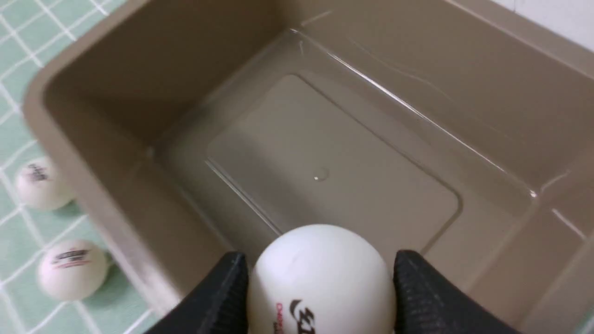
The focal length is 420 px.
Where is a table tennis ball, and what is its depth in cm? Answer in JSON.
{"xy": [320, 289], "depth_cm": 9.6}
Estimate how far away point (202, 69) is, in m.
0.336
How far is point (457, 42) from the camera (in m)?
0.248
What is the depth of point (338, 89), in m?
0.331
